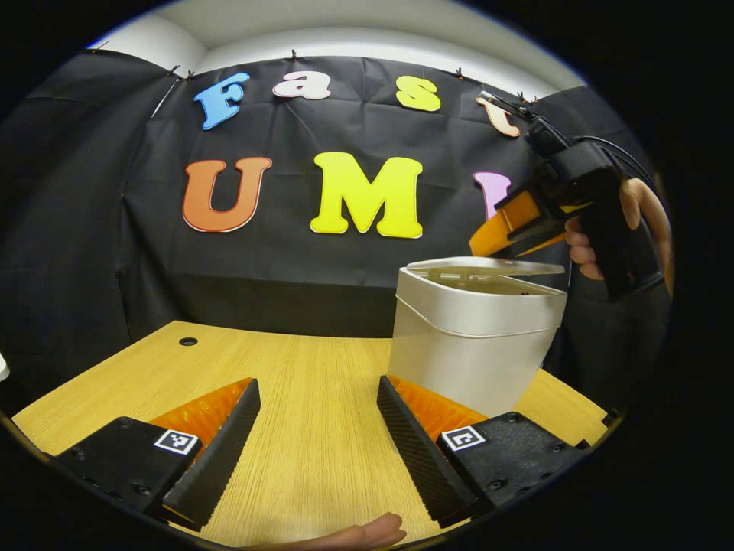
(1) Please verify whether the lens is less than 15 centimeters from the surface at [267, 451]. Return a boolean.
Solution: False
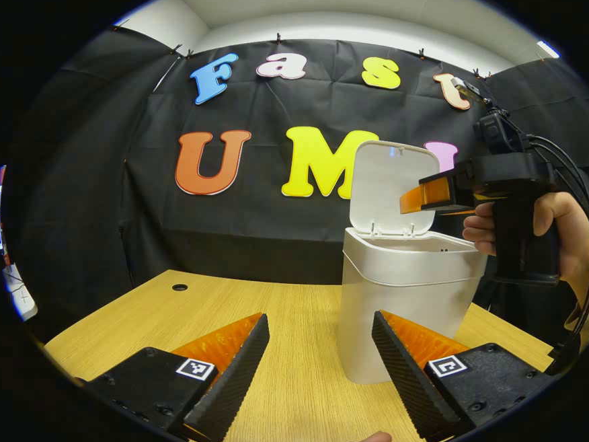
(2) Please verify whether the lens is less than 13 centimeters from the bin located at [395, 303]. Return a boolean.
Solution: False
